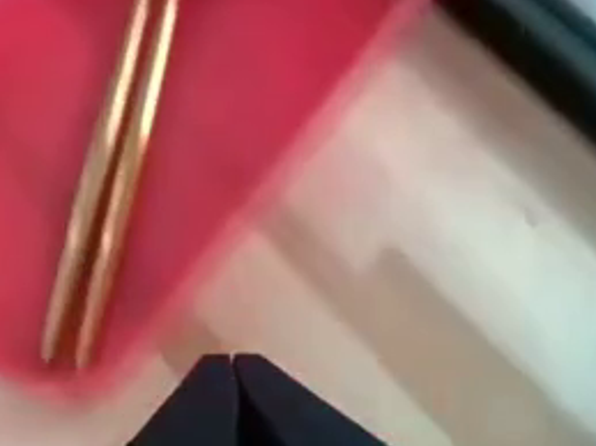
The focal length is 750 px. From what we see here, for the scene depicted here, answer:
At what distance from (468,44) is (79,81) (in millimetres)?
122

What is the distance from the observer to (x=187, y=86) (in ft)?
0.740

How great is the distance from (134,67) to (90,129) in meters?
0.023

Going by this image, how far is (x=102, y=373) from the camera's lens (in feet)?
0.615

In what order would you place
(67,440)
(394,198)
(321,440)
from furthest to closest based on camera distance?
(394,198), (67,440), (321,440)

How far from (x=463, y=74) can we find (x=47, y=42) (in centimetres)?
12.9

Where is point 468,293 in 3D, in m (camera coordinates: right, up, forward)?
(0.046, -0.020, 0.218)

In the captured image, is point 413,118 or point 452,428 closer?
point 452,428

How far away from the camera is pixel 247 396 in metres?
0.088

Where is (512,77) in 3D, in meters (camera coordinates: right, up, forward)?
(0.065, 0.045, 0.249)

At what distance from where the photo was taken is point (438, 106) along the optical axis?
0.240m

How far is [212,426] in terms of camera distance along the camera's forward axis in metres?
0.078

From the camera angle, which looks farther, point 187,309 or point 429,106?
point 429,106

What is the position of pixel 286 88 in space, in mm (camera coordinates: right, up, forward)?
(-4, 41, 232)

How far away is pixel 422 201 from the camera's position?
8.90 inches

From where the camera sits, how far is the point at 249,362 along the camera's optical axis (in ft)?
0.335

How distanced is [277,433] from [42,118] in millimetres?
160

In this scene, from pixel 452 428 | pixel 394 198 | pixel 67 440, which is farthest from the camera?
pixel 394 198

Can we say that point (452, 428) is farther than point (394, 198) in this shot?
No

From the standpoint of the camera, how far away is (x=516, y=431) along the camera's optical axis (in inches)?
8.05

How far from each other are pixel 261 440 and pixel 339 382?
11.8 cm

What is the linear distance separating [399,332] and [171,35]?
0.363 feet

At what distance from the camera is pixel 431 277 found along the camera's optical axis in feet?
0.713
